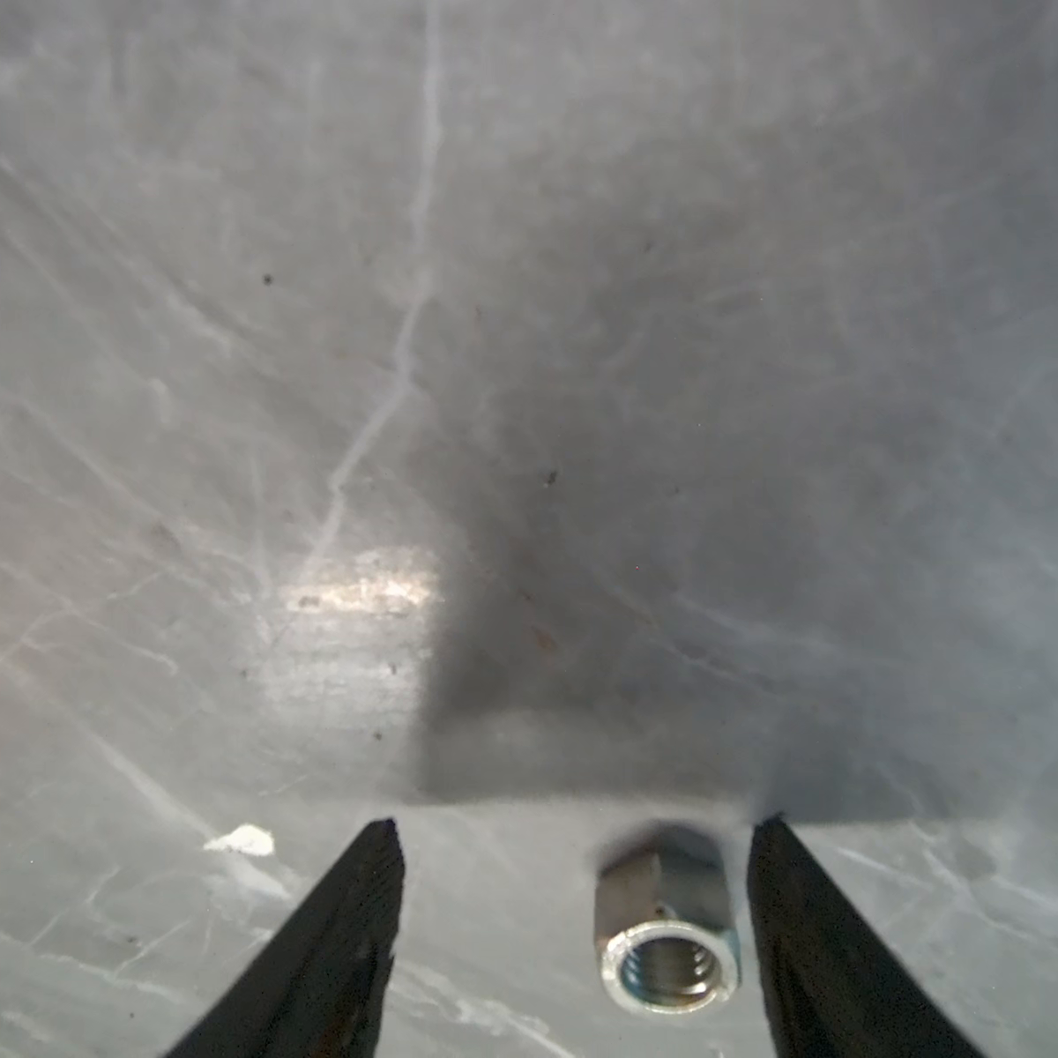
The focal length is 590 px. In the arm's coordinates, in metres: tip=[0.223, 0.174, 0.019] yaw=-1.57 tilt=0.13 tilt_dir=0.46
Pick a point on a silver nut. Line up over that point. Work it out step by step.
Silver nut: at (669, 926)
Spot straight below the gripper: (584, 808)
Gap right in the image: about 0.015 m
Gap up in the image: about -0.011 m
Image right, in the arm's axes = (cos(yaw), sin(yaw)) = (cos(-1.57), sin(-1.57)) = (0.001, -1.000)
Image up, in the arm's axes = (-sin(yaw), cos(yaw)) = (1.000, 0.001)
Move = gap right * image right + gap up * image up = 0.015 * (0.001, -1.000) + (-0.011) * (1.000, 0.001) = (-0.011, -0.015) m
Goal = tip + move = (0.223, 0.174) + (-0.011, -0.015) = (0.212, 0.159) m
Distance to move = sqrt((-0.011)^2 + (-0.015)^2) = 0.019 m
Lined up already (within 0.02 m)? 0.019 < 0.02, so yes
